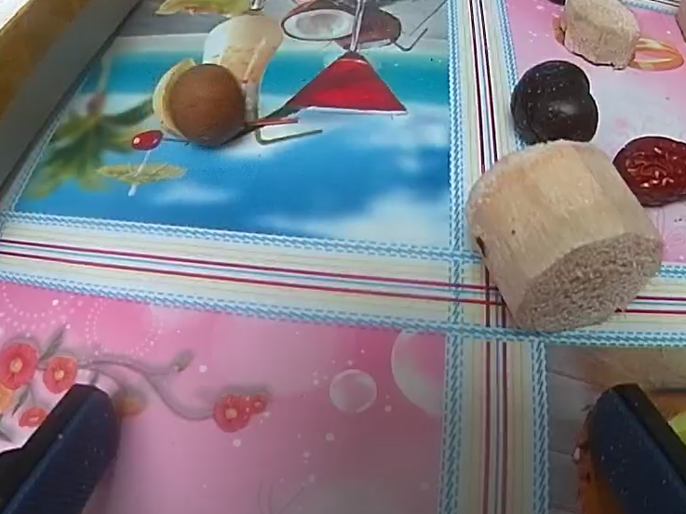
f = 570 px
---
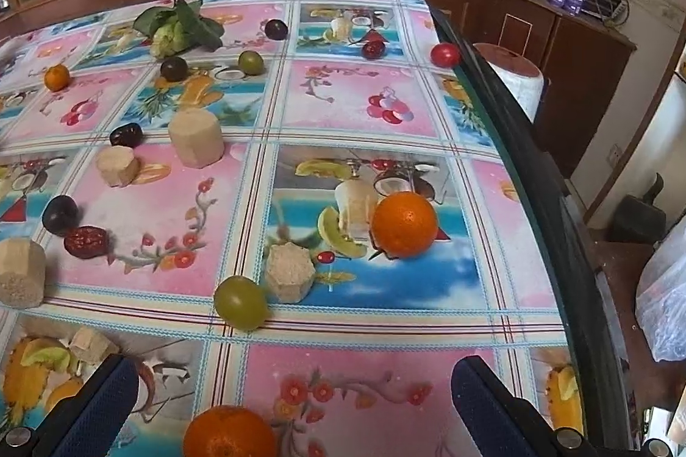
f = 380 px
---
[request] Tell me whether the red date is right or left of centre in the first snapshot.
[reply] Right
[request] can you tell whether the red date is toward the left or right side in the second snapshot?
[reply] Left
